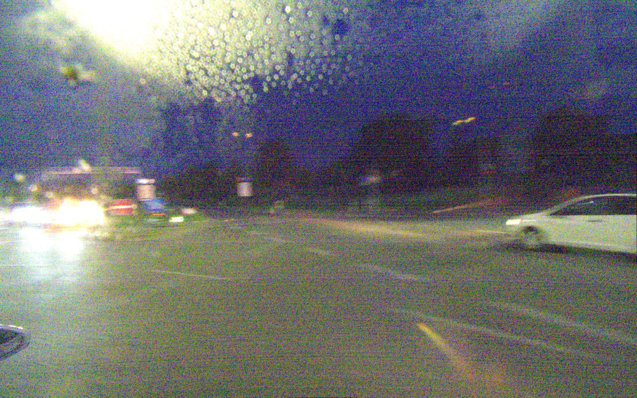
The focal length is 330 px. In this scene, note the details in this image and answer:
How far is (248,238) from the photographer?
1214 cm

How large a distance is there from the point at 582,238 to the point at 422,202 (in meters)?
20.7

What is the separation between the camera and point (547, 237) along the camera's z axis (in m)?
7.94

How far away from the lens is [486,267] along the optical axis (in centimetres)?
666

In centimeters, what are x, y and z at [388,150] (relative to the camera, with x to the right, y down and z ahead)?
(901, -685, 4233)

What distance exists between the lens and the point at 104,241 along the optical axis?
11955mm

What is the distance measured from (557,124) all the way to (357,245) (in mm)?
53024

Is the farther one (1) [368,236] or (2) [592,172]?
(2) [592,172]

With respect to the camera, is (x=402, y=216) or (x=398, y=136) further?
(x=398, y=136)

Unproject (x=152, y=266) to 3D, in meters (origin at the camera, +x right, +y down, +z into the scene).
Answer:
(-3.81, 1.35, 7.42)

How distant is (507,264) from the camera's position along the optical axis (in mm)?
6794

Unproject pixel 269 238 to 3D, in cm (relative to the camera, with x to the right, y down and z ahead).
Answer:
(-184, 119, 1214)

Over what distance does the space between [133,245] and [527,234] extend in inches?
464

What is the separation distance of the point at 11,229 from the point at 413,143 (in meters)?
35.1

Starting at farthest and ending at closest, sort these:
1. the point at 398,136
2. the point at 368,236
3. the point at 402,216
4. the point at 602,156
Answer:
the point at 602,156 → the point at 398,136 → the point at 402,216 → the point at 368,236

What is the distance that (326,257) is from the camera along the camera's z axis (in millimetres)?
8023

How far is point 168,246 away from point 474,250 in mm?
9207

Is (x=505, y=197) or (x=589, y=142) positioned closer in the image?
(x=505, y=197)

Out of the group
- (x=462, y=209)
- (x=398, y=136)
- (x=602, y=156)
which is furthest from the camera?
(x=602, y=156)

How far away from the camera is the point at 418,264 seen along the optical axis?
7.06m

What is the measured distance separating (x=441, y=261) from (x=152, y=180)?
4330 cm

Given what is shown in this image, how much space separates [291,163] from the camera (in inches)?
1897

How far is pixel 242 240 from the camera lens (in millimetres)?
11521
